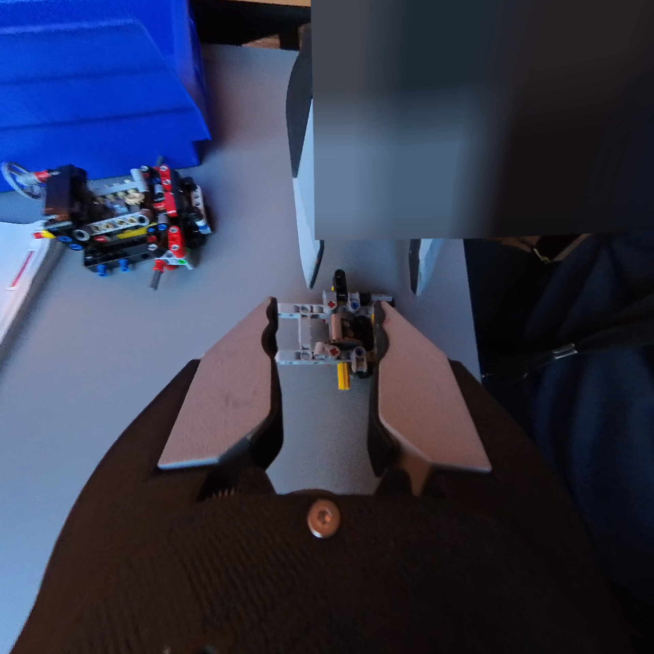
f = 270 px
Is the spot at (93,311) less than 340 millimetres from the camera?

yes

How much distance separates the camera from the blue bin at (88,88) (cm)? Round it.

18 centimetres

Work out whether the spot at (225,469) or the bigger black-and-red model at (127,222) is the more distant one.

the bigger black-and-red model at (127,222)

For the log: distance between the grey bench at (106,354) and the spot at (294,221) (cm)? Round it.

17 centimetres

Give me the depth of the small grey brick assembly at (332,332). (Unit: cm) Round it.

17 centimetres

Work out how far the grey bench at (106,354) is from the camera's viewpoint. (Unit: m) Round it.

0.19 metres

